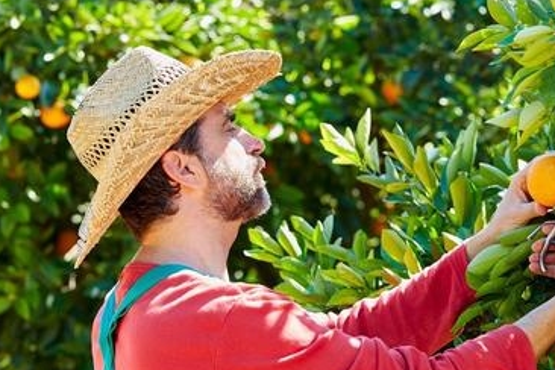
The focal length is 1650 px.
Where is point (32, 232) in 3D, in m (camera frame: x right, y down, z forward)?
(-0.62, 0.12, 4.19)

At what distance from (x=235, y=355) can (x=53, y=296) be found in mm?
2171

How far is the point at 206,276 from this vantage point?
2.19 metres

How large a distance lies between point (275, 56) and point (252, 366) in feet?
1.86

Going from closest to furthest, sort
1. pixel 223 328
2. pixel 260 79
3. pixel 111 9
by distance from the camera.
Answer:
1. pixel 223 328
2. pixel 260 79
3. pixel 111 9

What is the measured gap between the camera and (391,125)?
427 centimetres

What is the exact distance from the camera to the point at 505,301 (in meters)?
2.18

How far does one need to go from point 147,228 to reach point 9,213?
1.89 metres

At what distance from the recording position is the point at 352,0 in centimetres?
442

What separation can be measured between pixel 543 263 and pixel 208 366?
0.45m

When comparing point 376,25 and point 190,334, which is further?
point 376,25

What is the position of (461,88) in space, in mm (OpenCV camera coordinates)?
(480, -251, 4306)

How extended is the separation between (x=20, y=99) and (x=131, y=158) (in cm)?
175

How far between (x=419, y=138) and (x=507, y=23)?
2095mm

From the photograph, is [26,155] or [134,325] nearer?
[134,325]

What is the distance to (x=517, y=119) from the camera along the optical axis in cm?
219

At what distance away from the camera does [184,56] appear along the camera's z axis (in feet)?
12.8

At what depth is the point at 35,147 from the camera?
4.18m

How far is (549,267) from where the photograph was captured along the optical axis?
2.11 meters

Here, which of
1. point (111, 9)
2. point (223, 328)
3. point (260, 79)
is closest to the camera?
point (223, 328)

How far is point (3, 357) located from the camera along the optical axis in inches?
172

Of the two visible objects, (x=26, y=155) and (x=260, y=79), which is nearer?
(x=260, y=79)

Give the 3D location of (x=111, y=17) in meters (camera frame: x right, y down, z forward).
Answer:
(-0.39, -0.39, 3.87)
